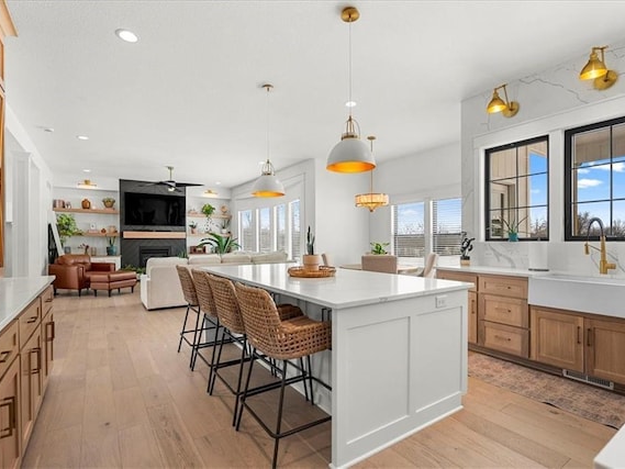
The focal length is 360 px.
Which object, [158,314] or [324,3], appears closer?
[324,3]

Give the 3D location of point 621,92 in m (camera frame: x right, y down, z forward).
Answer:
(2.59, -1.19, 2.95)

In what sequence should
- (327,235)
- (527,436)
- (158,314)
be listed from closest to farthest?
(527,436)
(158,314)
(327,235)

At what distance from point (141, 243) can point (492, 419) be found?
9.46 meters

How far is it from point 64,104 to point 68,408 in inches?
138

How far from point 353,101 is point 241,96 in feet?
4.28

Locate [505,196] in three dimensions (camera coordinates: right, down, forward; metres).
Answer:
(2.18, -0.43, 3.97)

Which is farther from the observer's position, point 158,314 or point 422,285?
point 158,314

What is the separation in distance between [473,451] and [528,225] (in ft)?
8.64

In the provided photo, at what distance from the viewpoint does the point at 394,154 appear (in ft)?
22.3

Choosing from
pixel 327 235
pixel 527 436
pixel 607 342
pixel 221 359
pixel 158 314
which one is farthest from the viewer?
pixel 327 235

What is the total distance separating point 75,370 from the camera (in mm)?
3233

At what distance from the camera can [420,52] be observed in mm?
3063

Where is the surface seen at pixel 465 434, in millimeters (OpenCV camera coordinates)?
(930, 1215, 2149)

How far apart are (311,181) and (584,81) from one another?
188 inches

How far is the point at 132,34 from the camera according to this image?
2.81 meters

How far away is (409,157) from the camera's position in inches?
271

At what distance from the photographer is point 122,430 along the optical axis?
7.38 feet

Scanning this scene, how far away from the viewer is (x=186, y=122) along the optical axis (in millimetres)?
4955

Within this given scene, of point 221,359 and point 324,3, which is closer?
point 324,3

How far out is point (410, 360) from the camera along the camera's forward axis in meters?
2.11

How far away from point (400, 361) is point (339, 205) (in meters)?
5.52

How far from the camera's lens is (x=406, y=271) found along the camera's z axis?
236 inches
